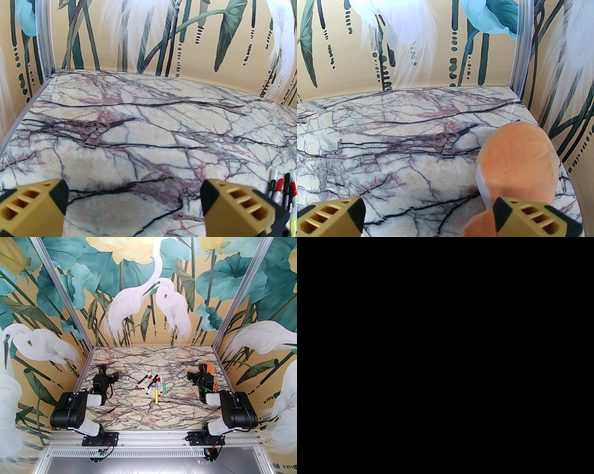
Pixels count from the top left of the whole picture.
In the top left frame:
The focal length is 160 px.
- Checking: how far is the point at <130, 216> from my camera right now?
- 0.153 m
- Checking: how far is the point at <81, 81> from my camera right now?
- 0.358 m
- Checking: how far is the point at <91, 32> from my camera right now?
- 0.364 m
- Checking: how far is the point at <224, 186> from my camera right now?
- 0.070 m
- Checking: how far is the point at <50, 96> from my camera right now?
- 0.307 m
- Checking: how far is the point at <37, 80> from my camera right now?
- 0.391 m
